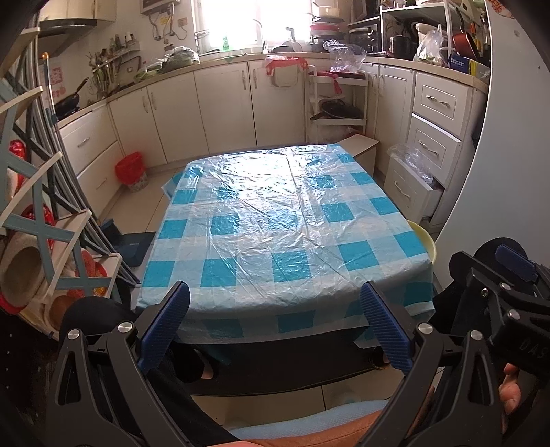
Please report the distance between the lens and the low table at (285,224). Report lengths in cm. 38.4 cm
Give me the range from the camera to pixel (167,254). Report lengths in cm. 34.2 cm
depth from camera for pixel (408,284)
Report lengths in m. 0.285 m
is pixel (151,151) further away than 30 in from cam yep
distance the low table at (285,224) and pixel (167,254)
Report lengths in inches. 8.8 in
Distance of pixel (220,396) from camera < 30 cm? nope
